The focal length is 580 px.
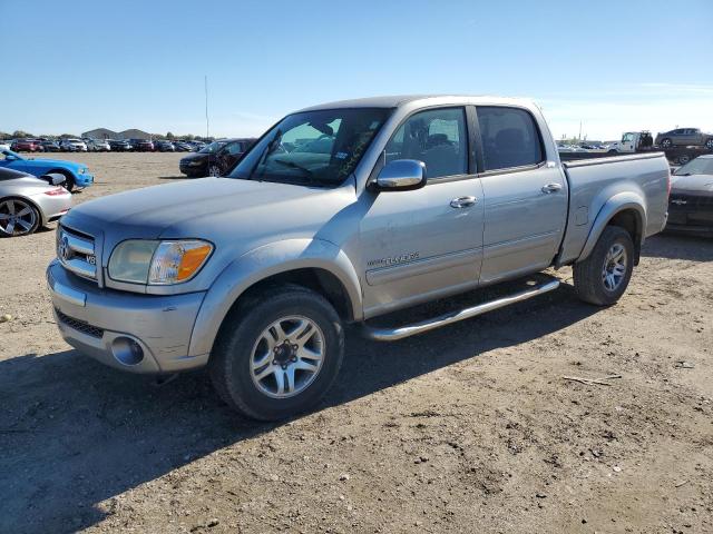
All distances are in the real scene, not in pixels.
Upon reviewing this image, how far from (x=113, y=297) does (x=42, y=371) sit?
1557 millimetres

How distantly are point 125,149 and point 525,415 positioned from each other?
229 feet

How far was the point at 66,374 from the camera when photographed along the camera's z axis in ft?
13.5

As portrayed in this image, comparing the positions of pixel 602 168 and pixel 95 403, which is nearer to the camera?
pixel 95 403

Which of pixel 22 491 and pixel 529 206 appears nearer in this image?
pixel 22 491

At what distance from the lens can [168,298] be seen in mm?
3014

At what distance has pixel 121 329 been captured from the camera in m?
3.04

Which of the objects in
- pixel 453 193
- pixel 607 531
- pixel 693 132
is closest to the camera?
pixel 607 531

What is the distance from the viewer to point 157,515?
268 cm

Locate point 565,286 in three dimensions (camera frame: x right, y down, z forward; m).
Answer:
(2.36, 0.22, 6.52)

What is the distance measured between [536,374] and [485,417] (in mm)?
842

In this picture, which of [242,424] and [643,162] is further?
[643,162]

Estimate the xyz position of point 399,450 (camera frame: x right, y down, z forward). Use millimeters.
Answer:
(239, 1021, 3215)

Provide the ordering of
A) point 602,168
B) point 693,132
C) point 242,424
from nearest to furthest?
point 242,424 < point 602,168 < point 693,132

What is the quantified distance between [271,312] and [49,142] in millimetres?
67616

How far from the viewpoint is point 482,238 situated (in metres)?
4.32

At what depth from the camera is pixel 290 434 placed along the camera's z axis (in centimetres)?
338

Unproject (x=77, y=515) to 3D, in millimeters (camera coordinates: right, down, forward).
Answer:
(-1294, 1154, 2676)

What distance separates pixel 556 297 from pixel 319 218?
3.61 meters

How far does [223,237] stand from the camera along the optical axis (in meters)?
3.12

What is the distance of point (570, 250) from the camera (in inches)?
203

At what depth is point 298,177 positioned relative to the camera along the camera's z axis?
13.1ft

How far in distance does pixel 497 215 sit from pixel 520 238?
0.38 metres
